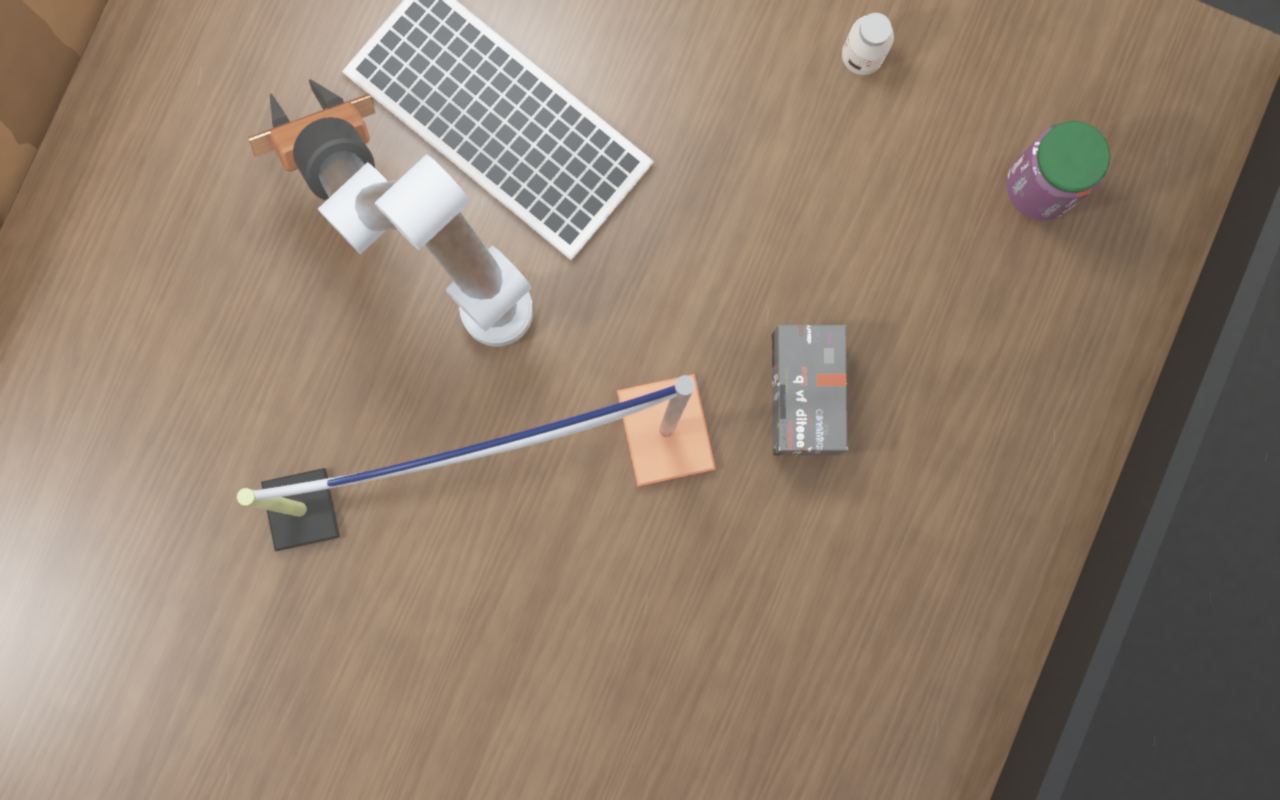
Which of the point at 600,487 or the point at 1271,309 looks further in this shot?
the point at 1271,309

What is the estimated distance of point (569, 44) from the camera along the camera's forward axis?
1935mm

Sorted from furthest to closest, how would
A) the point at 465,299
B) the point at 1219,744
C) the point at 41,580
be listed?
the point at 1219,744 > the point at 41,580 > the point at 465,299

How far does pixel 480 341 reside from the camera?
189.0cm

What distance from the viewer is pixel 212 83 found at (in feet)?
6.313

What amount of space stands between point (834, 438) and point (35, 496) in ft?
2.600

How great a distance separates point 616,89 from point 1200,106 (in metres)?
0.599

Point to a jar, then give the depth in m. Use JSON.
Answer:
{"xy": [1058, 170], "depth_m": 1.789}

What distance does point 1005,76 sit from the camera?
1941 millimetres

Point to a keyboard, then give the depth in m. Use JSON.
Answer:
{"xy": [499, 119], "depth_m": 1.909}

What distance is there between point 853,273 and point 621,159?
0.858 ft

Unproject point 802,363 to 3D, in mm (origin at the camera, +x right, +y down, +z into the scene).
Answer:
(158, -35, 1837)

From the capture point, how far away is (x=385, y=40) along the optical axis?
1914 millimetres

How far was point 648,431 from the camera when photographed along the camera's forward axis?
6.181ft

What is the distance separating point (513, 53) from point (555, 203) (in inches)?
6.33

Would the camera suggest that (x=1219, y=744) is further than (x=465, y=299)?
Yes

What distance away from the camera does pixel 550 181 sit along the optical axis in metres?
1.907

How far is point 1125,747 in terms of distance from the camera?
2.692m

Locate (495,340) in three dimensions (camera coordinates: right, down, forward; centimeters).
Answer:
(-14.3, -5.9, 187.1)
